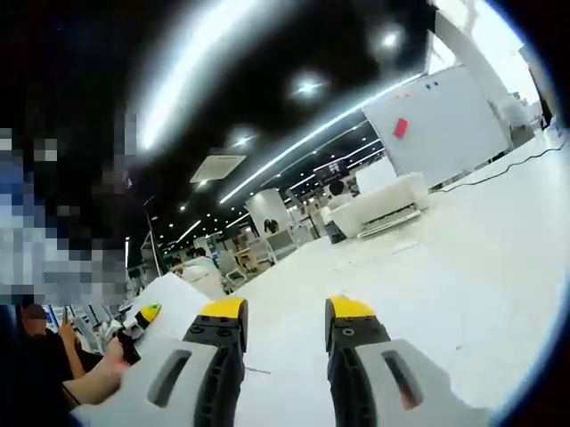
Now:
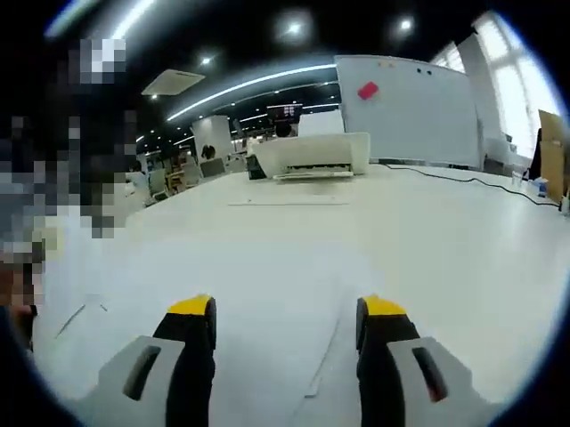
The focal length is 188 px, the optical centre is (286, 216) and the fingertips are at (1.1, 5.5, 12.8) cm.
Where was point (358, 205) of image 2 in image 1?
[437, 237]
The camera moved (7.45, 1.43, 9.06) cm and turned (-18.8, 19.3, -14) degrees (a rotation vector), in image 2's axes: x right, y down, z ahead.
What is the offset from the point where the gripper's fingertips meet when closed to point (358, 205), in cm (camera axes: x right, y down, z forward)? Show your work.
In image 1: (437, 237)
Lens distortion: too large to triangulate
Depth by eye ≈ 33.5 cm
Right of the camera ≈ 13.6 cm
Down from the camera ≈ -2.0 cm
Offset = (right, down, depth) − fingertips = (13.6, -2.0, 33.5) − (1.1, 5.5, 12.8) = (12.5, -7.5, 20.7) cm
Between the fingers? no
